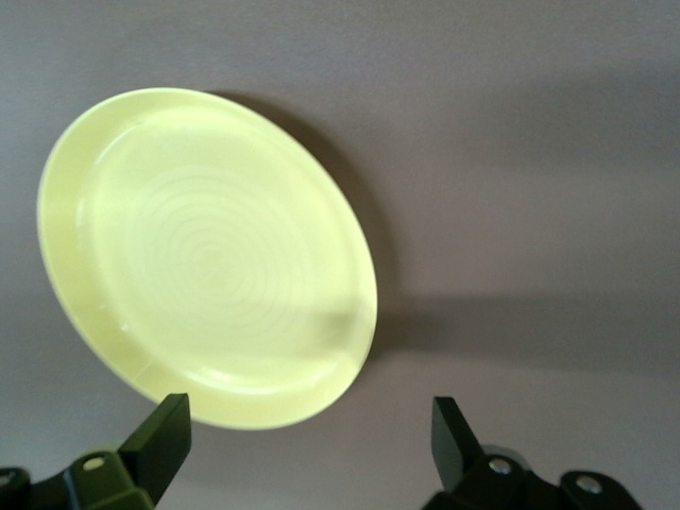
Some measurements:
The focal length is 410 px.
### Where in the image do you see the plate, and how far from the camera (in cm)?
(207, 256), 21.4 centimetres

